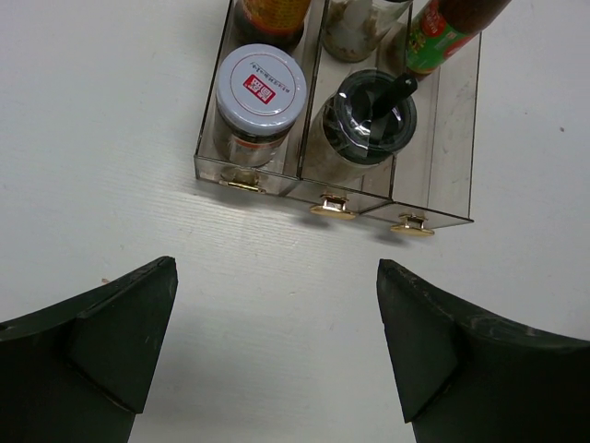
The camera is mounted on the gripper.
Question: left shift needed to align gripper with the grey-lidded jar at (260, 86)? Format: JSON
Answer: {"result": true}

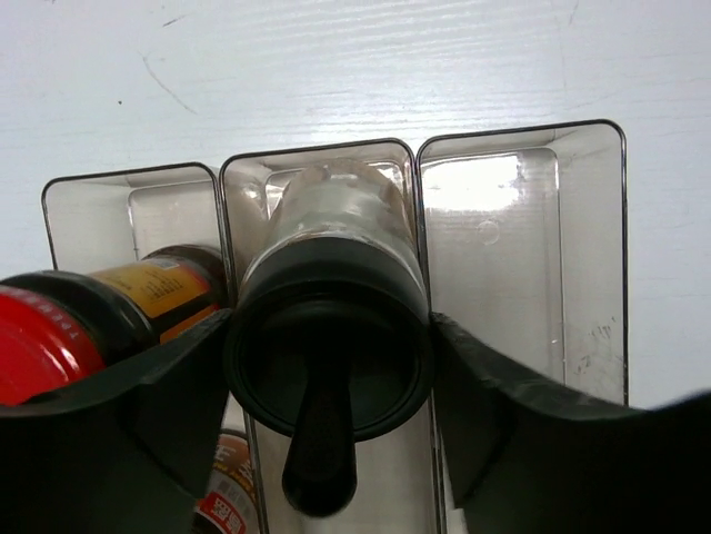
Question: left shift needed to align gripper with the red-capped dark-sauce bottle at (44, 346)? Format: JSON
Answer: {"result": true}

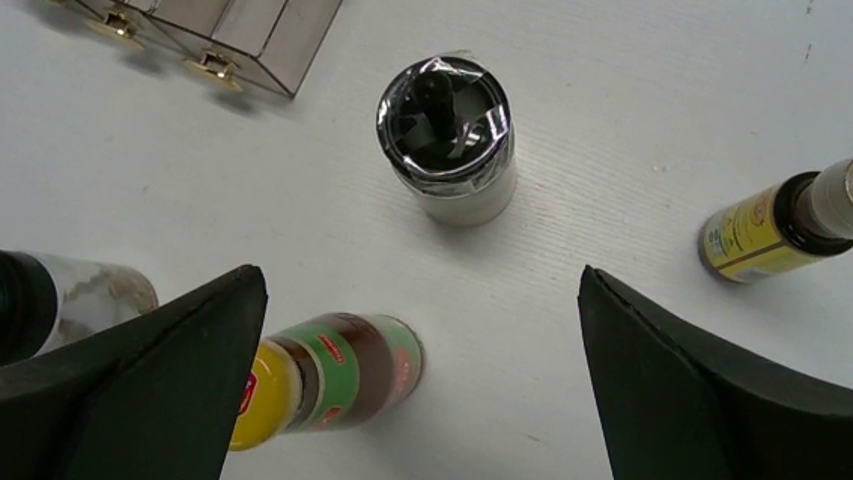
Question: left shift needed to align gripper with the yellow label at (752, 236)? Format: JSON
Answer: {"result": false}

